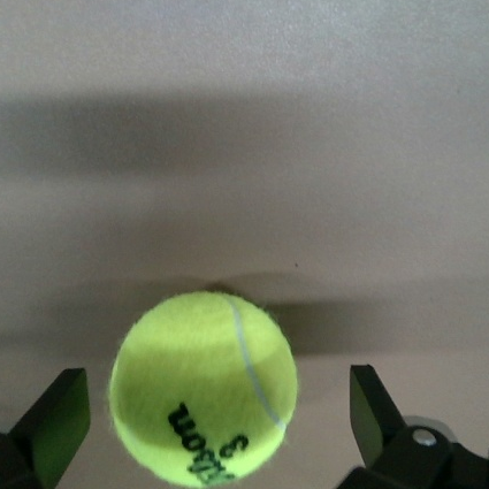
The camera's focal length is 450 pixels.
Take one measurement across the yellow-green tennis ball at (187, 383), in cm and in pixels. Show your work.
True span ≈ 6.3 cm
Endpoints: (117, 357), (289, 421)
Span in the image = sqrt((289 - 117)^2 + (421 - 357)^2) = 184 px
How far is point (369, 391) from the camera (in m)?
0.13
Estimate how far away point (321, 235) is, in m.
0.18
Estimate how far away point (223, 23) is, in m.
0.15
